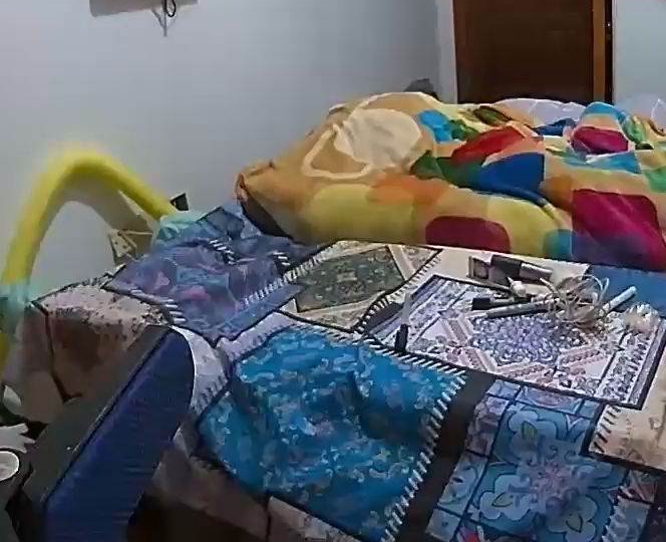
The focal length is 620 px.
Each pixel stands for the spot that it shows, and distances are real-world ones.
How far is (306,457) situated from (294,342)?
0.492ft

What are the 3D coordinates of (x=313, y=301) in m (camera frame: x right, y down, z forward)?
(-0.027, 0.042, 0.841)

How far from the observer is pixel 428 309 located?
77.1cm

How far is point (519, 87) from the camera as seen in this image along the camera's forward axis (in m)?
3.09

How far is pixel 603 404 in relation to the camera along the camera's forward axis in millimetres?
554

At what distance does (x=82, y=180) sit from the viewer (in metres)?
1.53

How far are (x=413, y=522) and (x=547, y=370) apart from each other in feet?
0.69

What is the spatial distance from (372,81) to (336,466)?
2.37 metres

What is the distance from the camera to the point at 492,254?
0.88 meters

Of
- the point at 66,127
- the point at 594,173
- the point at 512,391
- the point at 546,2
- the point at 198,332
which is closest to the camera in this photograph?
the point at 512,391

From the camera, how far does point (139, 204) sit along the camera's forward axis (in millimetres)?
1646

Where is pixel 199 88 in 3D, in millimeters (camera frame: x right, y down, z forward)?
(-433, -552, 1859)

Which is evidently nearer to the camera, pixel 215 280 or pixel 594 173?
pixel 215 280

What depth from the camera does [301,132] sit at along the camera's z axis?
7.778 ft

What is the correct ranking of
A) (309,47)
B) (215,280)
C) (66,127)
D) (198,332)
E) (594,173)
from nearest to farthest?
(198,332)
(215,280)
(594,173)
(66,127)
(309,47)

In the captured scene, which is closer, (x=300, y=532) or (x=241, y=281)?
(x=300, y=532)

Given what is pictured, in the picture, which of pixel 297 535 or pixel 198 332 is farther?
pixel 198 332

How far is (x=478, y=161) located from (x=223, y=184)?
3.699 feet

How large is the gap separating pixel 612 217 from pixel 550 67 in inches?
95.33

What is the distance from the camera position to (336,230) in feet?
3.49

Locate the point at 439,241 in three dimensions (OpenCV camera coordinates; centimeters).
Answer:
(16.8, -4.6, 96.8)

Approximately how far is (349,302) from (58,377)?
1.530 feet

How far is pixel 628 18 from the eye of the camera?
7.004 ft
